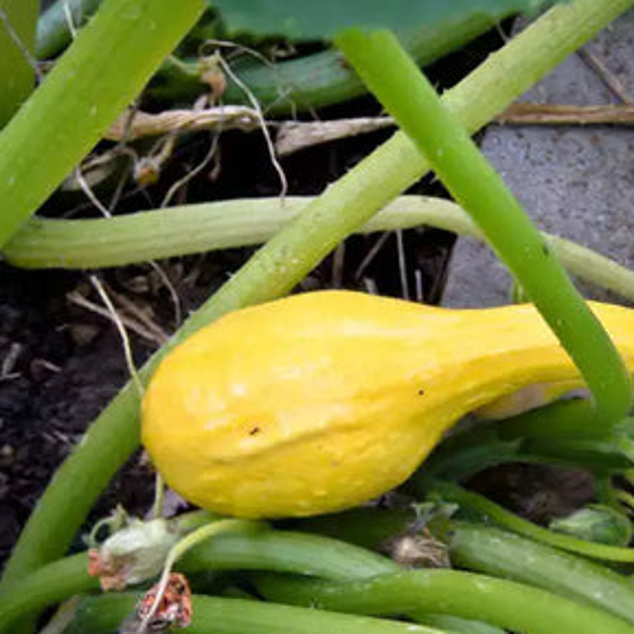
The length of the dried flower bud @ x=132, y=553 is about 2.8 centimeters.
Between the green stem @ x=279, y=216 and the dried flower bud @ x=132, y=553, the more distant from the lens is the green stem.
The segment joining the green stem @ x=279, y=216 and the yellow crookneck squash @ x=380, y=391 has a length of 12.0 centimeters.
